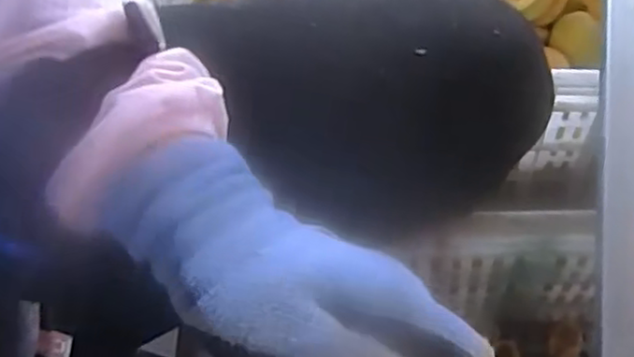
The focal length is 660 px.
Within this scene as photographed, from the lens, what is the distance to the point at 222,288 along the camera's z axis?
22.6cm

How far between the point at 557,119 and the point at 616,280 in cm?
36.0

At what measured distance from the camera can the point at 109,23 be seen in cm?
26.8

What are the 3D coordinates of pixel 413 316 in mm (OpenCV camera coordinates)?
(34, 49, 227)

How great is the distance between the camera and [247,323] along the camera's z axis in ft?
0.72

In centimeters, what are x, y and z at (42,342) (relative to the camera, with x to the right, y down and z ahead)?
(-12.5, 7.9, 34.0)

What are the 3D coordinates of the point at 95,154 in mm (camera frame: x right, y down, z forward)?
(-73, -7, 250)

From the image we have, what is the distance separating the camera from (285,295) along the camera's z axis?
22.0cm

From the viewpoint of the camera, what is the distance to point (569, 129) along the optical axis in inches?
24.30

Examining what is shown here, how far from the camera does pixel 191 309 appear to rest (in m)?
0.23

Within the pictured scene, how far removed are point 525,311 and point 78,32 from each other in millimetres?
572

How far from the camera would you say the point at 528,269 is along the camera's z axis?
0.55 m

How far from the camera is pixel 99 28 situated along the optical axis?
0.27 m

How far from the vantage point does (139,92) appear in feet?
0.81
